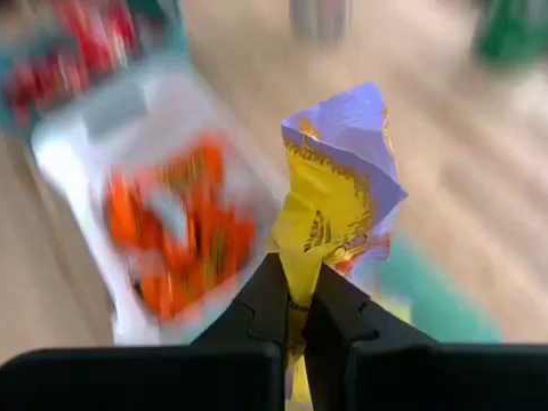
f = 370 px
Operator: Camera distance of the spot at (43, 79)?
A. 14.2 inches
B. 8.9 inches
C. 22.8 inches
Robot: A
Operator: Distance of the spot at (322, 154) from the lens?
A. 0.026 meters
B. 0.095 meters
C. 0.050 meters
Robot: B
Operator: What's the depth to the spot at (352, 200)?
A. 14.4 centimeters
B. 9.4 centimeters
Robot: B
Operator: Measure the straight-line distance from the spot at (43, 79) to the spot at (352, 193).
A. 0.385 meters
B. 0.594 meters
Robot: A
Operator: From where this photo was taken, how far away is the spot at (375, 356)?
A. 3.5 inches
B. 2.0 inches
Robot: B
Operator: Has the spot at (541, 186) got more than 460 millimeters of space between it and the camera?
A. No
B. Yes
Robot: A
